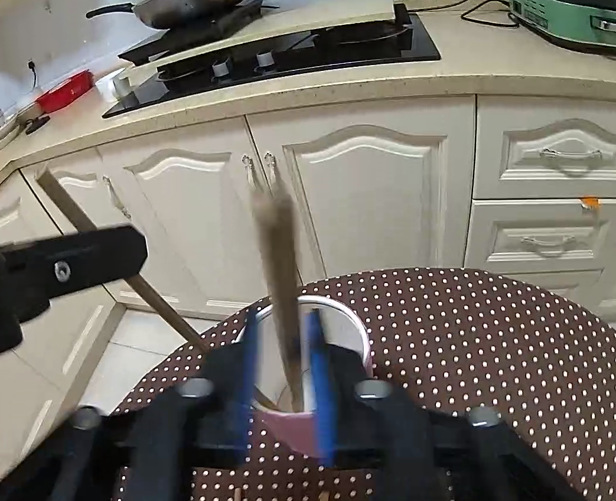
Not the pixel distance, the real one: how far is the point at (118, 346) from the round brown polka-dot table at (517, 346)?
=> 131.4 centimeters
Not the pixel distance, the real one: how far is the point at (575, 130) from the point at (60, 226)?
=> 135.7 centimeters
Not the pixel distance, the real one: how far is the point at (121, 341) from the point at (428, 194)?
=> 117.2 centimeters
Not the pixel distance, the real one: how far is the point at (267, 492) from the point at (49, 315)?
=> 108.2 centimeters
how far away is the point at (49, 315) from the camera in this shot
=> 95.4 centimeters
